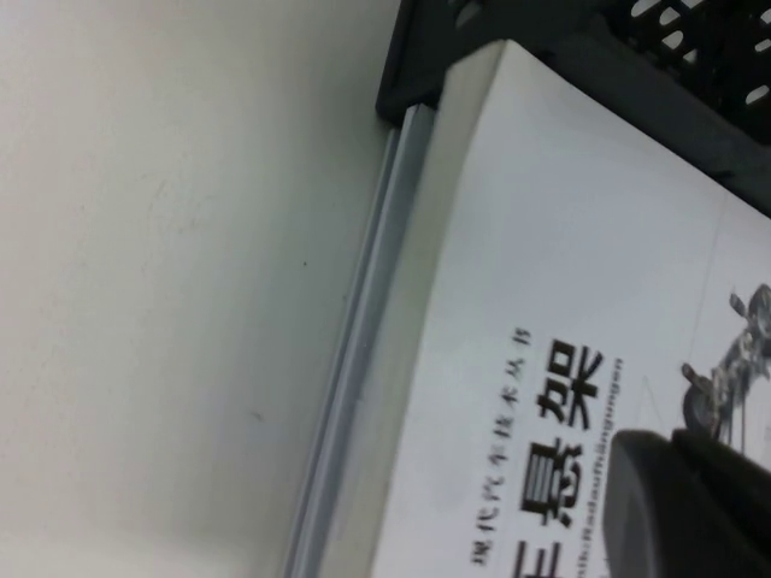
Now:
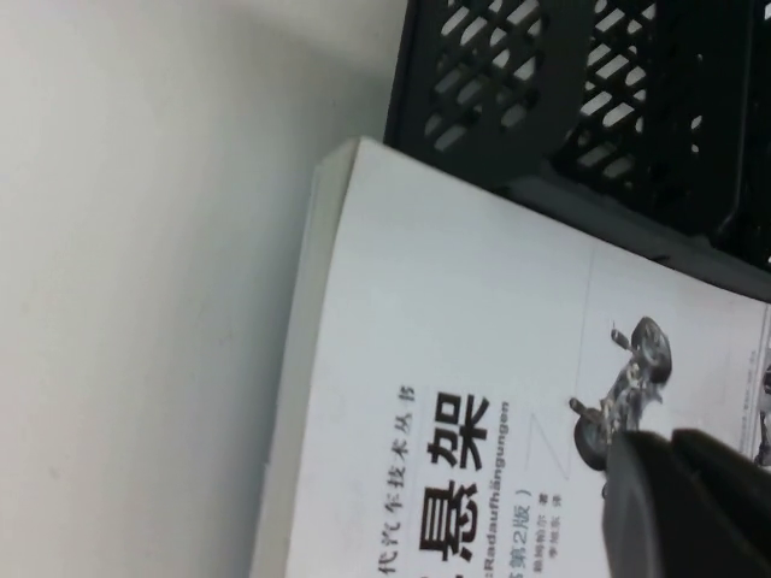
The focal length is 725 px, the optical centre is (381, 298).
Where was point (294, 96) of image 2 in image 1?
out of view
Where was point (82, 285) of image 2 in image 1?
[25, 159]
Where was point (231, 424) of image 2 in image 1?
[197, 342]
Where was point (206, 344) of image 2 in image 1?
[173, 247]
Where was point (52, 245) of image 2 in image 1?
out of view
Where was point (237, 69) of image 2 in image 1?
out of view
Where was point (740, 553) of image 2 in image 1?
on the gripper
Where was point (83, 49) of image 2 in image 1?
out of view
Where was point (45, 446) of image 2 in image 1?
out of view
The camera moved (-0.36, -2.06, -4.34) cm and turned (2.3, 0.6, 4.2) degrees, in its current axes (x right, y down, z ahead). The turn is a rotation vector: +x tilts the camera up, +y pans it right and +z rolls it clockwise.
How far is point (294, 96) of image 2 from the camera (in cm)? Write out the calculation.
In image 1: out of view, so can't triangulate
Depth by eye ≈ 32.4 cm
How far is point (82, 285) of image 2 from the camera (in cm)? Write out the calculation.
In image 1: (25, 159)
Lens distortion: small
Corrected for the turn = (25, 159) rotated by (-2.3, -0.6, -4.2) degrees = (10, 215)
Disparity in x = 10 − 82 = -72 px
Pixels from centre = 10 − 381 = -371 px
Depth = (focal length × move right − pixels from centre × move ahead) ÷ disparity = (725 × (-0.36) − (-371) × (-4.34)) ÷ (-72) = (-261 − 1610.14) ÷ (-72) = -1871.14 ÷ (-72) = 26.0 cm
